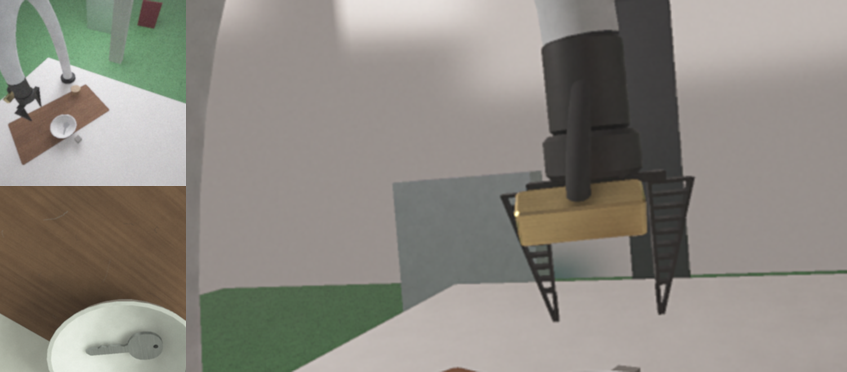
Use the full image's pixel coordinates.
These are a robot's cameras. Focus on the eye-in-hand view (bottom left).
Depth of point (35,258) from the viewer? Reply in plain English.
Point (35,258) has a depth from the camera of 210 millimetres.
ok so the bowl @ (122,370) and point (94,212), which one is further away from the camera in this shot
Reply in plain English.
Of the bowl @ (122,370) and point (94,212), the camera is farther from the bowl @ (122,370).
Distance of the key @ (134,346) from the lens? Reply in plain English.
From where the picture was taken, the key @ (134,346) is about 233 millimetres away.
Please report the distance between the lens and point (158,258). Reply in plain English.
The image puts point (158,258) at a depth of 202 millimetres.
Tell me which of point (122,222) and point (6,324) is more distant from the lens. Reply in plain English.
Between point (6,324) and point (122,222), the one that lies farther from the camera is point (6,324).
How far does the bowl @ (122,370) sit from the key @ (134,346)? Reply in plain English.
From the key @ (134,346) to the bowl @ (122,370) it is 32 millimetres.
